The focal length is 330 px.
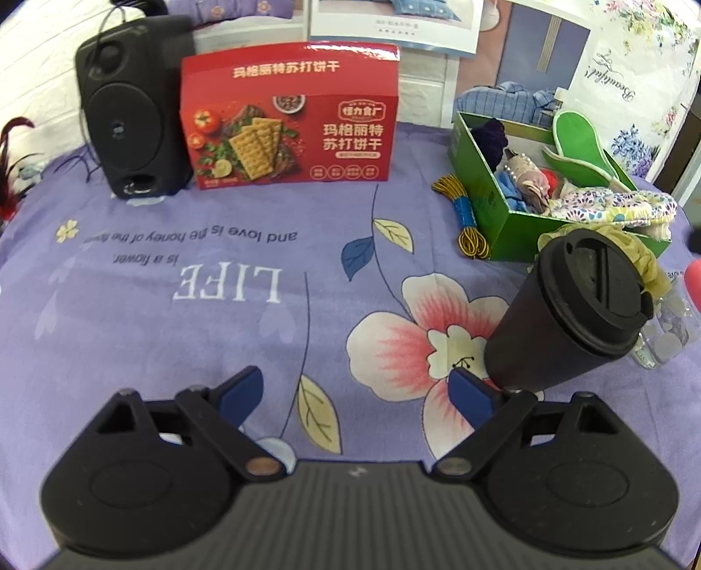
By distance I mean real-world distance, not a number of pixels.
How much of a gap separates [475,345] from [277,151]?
0.279m

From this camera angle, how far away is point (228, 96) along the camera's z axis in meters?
0.269

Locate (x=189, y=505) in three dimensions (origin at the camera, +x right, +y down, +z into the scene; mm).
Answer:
(-32, 39, 44)

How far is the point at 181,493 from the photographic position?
4.7 centimetres

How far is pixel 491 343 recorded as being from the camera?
23.9cm

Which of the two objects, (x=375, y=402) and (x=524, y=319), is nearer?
(x=524, y=319)

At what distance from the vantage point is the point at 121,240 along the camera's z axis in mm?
287

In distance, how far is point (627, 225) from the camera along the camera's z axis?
25.9cm

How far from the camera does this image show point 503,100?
393 millimetres

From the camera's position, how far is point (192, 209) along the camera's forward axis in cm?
32.2

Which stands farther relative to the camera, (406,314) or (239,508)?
(406,314)

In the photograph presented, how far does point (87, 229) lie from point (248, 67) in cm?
27.2

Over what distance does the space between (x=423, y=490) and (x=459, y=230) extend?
1.026 feet

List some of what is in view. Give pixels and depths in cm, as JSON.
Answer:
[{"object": "purple cloth-covered counter", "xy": [175, 333], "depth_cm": 23.3}, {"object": "black cup", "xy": [569, 307], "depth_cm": 14.6}]

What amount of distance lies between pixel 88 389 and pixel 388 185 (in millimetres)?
375

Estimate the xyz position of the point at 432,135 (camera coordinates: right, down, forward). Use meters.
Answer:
(0.108, -0.236, 0.446)

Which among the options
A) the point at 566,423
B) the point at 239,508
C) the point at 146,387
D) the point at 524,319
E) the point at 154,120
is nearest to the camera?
the point at 239,508

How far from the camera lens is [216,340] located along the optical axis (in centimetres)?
23.5
